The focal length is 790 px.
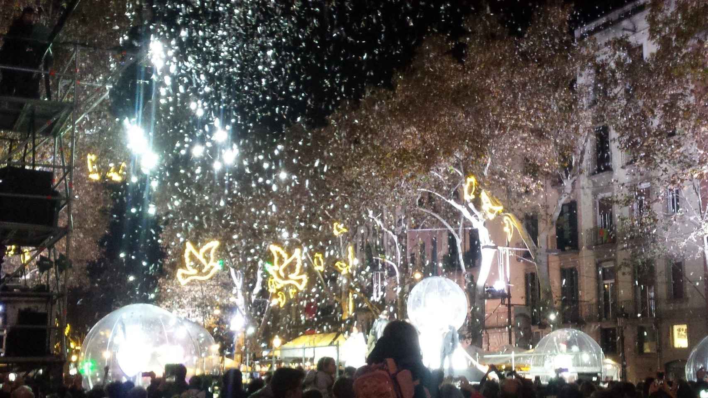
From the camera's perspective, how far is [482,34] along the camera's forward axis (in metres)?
21.0

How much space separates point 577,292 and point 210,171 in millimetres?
15753

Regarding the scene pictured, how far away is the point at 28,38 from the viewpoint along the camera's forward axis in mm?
9727

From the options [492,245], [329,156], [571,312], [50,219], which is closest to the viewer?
[50,219]

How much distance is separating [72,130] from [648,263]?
931 inches

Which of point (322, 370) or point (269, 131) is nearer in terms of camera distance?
point (322, 370)

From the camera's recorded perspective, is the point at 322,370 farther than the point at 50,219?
No

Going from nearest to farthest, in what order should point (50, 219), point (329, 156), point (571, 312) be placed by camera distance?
point (50, 219)
point (329, 156)
point (571, 312)

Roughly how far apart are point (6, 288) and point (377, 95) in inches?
629

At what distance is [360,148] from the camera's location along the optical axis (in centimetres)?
2397

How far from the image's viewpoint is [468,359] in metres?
14.6

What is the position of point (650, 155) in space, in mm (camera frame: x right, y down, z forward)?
(7656, -1132, 20391)

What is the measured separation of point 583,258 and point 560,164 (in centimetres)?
1151

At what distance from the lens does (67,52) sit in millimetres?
16812

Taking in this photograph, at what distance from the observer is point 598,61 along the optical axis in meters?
24.5

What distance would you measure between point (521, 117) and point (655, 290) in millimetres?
12091

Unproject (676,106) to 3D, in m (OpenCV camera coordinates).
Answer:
(7.68, -2.21, 18.77)

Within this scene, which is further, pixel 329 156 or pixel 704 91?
pixel 329 156

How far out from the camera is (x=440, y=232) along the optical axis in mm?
41500

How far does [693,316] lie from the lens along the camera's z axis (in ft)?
88.7

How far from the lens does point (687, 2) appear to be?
16.3 meters

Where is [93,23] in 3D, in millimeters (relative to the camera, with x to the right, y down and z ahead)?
(-5924, -4005, 17969)

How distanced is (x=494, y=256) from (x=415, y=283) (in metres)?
10.0
